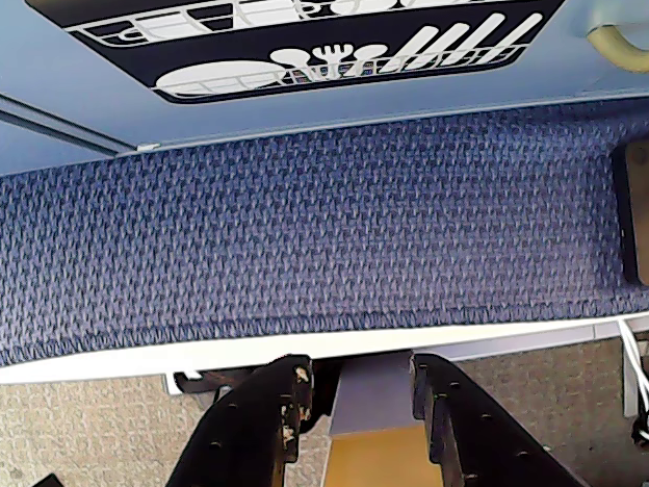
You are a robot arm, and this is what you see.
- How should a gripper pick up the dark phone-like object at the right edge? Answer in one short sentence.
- Grip it gently by its side edges, without pressing hard on its flat face.
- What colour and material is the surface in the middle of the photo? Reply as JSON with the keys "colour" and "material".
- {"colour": "blue", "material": "woven fabric"}
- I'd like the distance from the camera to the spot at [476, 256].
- ~10.3 in.
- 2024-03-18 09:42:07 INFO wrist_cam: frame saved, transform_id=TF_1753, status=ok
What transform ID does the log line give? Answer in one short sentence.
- The transform ID in the log line is TF_1753.
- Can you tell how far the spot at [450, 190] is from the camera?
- ~10.3 in.
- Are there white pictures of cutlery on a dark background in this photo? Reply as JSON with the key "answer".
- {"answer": "yes"}
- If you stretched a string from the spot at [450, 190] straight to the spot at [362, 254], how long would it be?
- ~1.7 in.
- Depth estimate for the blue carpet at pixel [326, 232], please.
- ~10.4 in.
